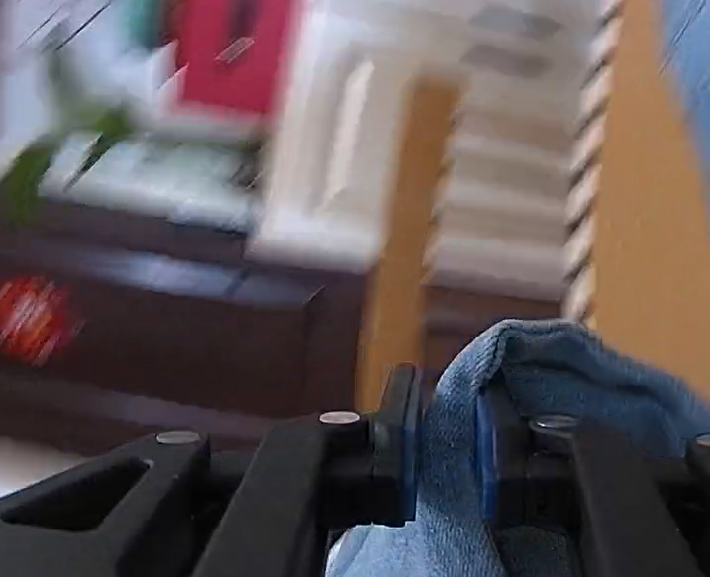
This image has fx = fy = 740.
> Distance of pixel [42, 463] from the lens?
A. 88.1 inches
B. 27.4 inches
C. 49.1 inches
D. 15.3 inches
A. 88.1 inches
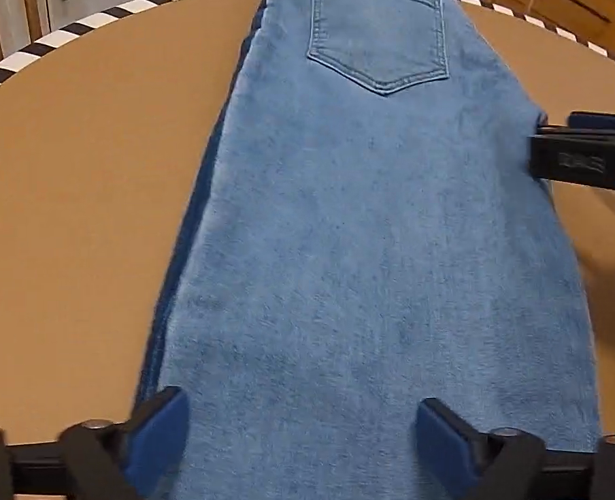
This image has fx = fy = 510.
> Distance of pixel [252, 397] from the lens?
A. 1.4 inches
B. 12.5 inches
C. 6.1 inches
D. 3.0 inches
C. 6.1 inches
